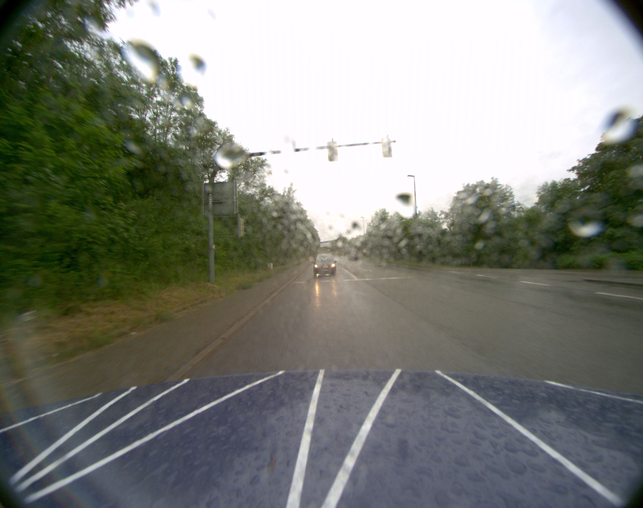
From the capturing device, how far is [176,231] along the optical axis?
31.3 ft

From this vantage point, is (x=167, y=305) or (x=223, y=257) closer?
(x=167, y=305)

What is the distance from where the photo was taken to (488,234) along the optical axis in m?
25.3

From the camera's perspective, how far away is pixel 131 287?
19.9ft

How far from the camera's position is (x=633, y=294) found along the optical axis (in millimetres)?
7801

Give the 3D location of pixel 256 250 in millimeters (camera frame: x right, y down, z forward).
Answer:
(-5035, -442, 17235)

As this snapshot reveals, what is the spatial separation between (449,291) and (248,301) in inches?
308

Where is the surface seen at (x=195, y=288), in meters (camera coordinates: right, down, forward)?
(-4.97, 1.26, 8.79)

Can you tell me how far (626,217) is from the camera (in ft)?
58.2

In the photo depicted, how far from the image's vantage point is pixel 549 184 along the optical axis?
26733 millimetres

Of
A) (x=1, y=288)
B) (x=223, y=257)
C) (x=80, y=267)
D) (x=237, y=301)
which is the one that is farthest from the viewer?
(x=223, y=257)

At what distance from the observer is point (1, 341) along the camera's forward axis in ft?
11.2

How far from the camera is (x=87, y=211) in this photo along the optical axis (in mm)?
5800

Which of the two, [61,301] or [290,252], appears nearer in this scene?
[61,301]

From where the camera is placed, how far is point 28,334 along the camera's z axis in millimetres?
3750

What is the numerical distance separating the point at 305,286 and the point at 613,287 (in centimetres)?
1242

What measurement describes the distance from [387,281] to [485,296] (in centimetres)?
509

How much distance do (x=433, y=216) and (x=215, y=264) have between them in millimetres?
25658

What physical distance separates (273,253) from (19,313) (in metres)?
18.5

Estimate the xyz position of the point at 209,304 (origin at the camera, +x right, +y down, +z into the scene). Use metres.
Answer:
(-4.01, 1.70, 8.01)

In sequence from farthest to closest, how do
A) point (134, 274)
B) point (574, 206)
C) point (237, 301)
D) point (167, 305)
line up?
1. point (574, 206)
2. point (237, 301)
3. point (167, 305)
4. point (134, 274)

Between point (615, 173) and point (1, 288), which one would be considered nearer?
point (1, 288)

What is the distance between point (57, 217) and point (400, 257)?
104 feet
